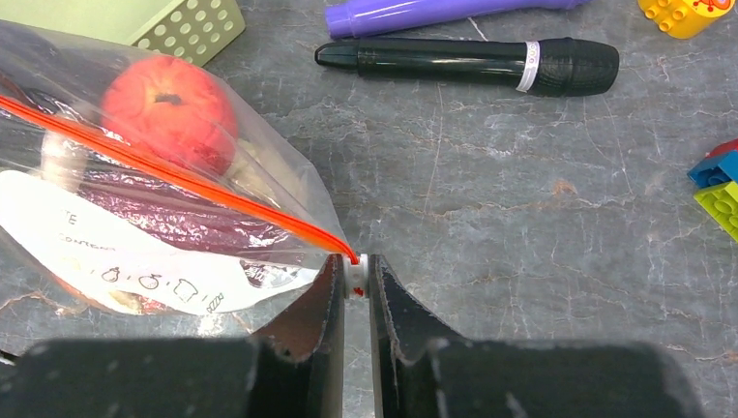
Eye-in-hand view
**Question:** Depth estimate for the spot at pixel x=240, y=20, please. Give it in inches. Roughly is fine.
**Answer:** I'd say 14in.

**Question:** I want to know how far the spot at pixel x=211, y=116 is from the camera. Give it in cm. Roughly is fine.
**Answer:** Looks like 19cm.

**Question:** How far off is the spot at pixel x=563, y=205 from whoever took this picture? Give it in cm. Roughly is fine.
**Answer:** That's 34cm.

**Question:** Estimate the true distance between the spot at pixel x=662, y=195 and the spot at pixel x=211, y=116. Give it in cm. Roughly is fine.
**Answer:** 35cm

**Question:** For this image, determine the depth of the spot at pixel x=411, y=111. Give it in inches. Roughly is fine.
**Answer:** Depth: 14in.

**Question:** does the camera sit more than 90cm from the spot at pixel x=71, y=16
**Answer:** no

